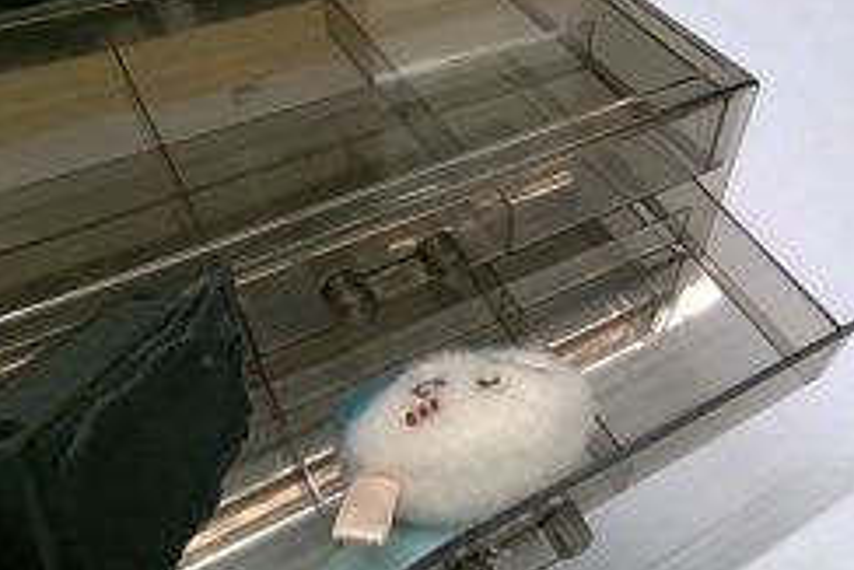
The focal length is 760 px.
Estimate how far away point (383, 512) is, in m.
0.156
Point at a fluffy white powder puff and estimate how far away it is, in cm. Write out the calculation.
Location: (474, 424)
Opposite edges: (348, 437), (589, 437)
Apparent size = 589 - 348 = 241 px
Actual size ≈ 5.6 cm
Distance = focal length × actual size / apparent size = 760 × 5.6 / 241 = 17.7 cm
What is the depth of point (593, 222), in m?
0.243
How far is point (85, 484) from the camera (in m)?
0.064
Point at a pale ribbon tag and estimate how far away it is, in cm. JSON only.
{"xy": [365, 512], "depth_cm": 15.5}
